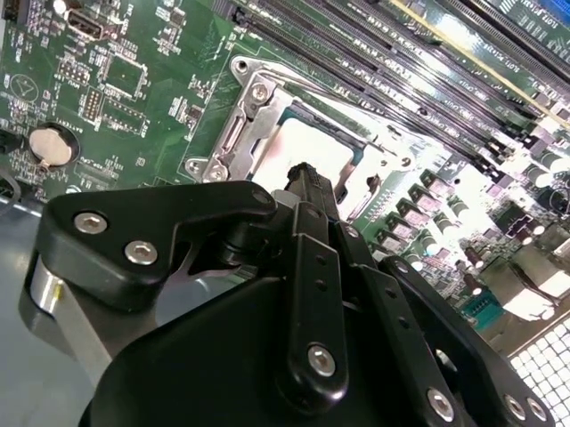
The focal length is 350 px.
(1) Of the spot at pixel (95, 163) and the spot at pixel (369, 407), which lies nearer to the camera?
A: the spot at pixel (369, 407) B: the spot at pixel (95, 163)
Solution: A
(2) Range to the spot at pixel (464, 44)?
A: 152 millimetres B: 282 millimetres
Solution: A
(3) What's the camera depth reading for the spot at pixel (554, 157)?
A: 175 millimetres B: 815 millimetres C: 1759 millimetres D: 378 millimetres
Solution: A
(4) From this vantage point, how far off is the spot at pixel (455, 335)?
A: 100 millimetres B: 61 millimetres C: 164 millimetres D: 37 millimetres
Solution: A
